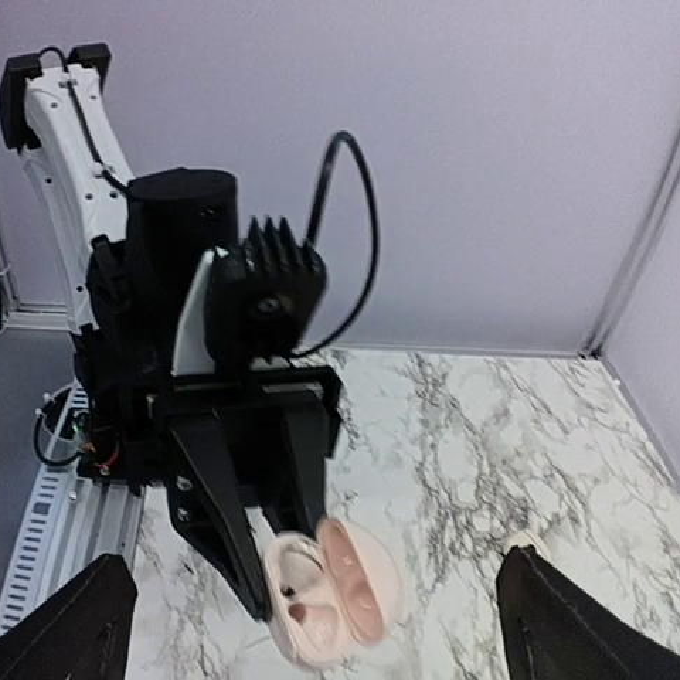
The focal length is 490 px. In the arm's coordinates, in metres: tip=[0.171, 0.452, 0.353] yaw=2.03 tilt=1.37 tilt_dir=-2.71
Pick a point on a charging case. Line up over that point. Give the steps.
Charging case: at (336, 581)
Going straight down, the gripper lands at: (294, 655)
Gap right in the picture ≈ 0.014 m
Gap up in the picture ≈ 0.026 m
Picture right, in the arm's axes = (cos(yaw), sin(yaw)) = (cos(2.03), sin(2.03)) = (-0.443, 0.896)
Picture up, in the arm's axes = (-sin(yaw), cos(yaw)) = (-0.896, -0.443)
Move = gap right × picture right + gap up × picture up = 0.014 × (-0.443, 0.896) + 0.026 × (-0.896, -0.443) = (-0.029, 0.001) m
New position = tip + move = (0.171, 0.452) + (-0.029, 0.001) = (0.142, 0.453) m
Distance to move = √((-0.029)² + 0.001²) = 0.029 m
Already lined up (within 0.02 m)? 0.029 ≥ 0.02, so no
